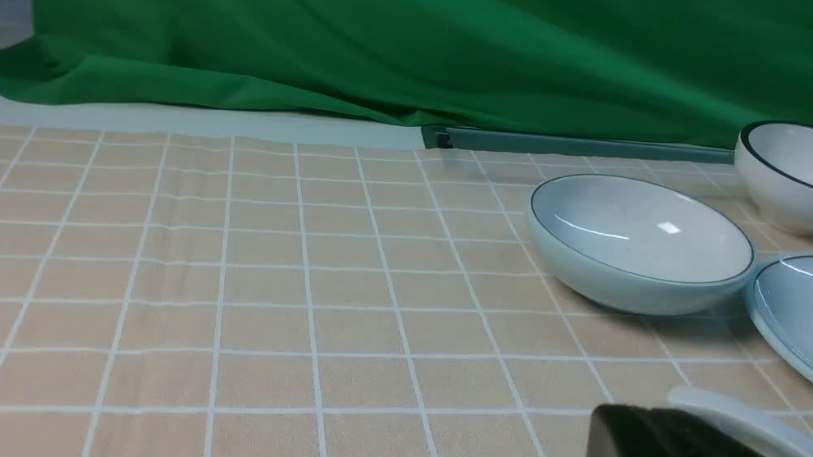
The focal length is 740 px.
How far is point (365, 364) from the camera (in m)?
0.366
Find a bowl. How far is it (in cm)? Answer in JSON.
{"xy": [639, 241], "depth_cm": 49.3}
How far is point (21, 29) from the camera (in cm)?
73.1
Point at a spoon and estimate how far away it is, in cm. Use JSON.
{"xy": [783, 443], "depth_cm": 35.0}
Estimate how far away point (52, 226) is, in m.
0.439
